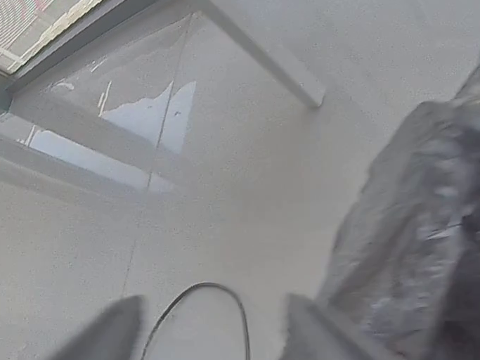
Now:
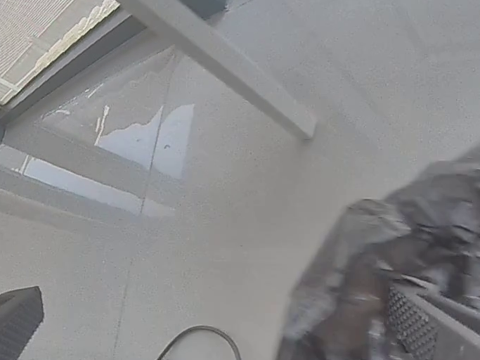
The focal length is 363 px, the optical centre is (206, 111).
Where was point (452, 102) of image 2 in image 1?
[454, 77]
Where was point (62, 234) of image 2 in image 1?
[67, 199]
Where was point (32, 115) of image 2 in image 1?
[39, 86]
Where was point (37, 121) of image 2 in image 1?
[44, 92]
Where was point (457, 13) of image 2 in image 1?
out of view
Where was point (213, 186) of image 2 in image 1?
[222, 152]
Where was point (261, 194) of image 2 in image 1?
[268, 159]
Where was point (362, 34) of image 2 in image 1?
[371, 12]
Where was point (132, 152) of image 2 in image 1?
[139, 123]
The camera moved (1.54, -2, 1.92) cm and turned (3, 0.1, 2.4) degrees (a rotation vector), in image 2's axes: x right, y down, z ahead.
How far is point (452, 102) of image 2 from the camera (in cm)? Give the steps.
Match in image 1: (454, 77)
Lens distortion: too large to triangulate
Estimated depth ~ 32.2 cm
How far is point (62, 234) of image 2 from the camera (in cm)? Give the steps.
Match in image 1: (67, 199)
Lens distortion: too large to triangulate
Estimated depth ~ 78.8 cm
